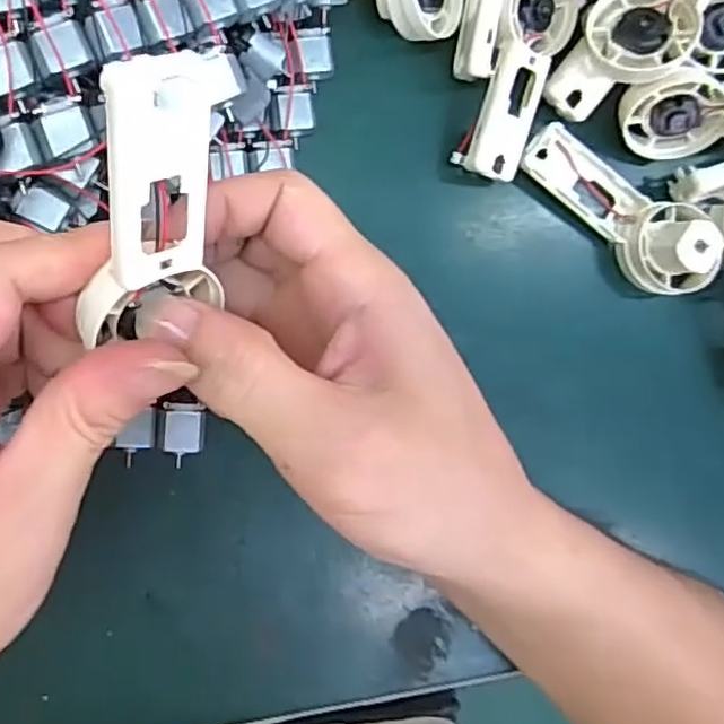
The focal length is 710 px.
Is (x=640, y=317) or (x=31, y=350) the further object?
(x=640, y=317)

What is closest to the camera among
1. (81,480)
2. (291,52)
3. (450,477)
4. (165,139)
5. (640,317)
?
(165,139)

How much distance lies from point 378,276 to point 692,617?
0.156 metres

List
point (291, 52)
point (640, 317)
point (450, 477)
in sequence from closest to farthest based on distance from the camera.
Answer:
point (450, 477)
point (291, 52)
point (640, 317)

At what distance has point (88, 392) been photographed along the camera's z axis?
163mm

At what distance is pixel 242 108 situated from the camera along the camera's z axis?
26.6 cm

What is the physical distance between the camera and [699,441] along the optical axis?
14.58 inches

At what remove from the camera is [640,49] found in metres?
0.297

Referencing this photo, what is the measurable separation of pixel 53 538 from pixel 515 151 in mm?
242

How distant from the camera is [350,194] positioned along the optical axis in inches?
13.35

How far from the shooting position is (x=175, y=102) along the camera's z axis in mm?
142

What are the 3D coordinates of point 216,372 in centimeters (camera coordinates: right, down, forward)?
(-3.7, 0.1, 17.3)

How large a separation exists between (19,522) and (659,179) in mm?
313

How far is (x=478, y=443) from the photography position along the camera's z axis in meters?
0.206

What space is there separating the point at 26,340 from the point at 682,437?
29.9 centimetres

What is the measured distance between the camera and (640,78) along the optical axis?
0.308 m

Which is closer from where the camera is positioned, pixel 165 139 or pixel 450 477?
pixel 165 139

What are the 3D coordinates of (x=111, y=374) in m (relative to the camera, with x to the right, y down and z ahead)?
(-0.060, 0.002, 0.162)

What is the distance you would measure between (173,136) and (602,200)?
242 mm

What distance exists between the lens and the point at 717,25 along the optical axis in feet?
1.023

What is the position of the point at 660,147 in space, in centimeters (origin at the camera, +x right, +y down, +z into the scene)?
(13.0, -10.1, 34.1)

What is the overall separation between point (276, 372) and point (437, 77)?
0.662 ft
